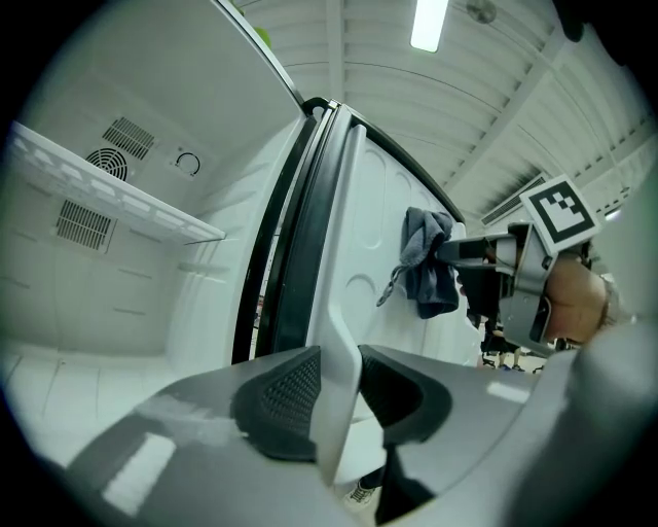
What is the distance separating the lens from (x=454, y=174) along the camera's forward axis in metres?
1.735

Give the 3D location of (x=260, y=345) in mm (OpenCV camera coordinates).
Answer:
(-55, 58, 103)

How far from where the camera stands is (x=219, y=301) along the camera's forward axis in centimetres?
12.0

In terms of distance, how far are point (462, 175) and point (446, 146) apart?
1.559 ft

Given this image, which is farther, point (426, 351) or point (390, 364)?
point (426, 351)

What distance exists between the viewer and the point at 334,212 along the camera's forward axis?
13.0 centimetres

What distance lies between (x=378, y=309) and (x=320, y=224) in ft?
0.358

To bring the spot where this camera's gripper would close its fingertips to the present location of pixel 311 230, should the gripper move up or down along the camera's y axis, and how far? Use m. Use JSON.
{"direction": "up", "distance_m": 0.083}

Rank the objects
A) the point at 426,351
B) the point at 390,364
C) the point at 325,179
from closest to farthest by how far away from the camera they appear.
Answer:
the point at 390,364 < the point at 325,179 < the point at 426,351

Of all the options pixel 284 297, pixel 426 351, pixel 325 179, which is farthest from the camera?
pixel 426 351

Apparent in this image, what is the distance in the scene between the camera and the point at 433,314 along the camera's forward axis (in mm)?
190

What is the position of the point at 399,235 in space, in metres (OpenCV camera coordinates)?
(0.086, -0.044, 0.195)

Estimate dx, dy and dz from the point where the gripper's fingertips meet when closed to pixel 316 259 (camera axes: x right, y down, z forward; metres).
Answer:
(-0.022, -0.060, 0.009)

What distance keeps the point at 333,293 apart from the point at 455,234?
0.357 m

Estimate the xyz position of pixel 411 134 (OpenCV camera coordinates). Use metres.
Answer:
(0.921, -1.602, 1.408)

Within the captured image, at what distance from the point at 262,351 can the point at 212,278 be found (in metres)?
0.090

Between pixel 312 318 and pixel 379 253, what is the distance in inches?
4.14

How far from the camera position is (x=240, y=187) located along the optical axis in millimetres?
154

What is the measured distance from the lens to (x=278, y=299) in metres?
0.107

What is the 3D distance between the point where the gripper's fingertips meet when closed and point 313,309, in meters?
0.033

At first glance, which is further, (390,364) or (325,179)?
(325,179)

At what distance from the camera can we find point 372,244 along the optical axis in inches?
6.62

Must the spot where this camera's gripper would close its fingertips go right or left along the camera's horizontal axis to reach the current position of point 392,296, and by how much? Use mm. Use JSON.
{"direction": "right", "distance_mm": 60}

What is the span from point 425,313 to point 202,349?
0.273m

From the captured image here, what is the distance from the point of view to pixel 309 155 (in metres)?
0.134

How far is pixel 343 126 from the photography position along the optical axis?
0.148 meters
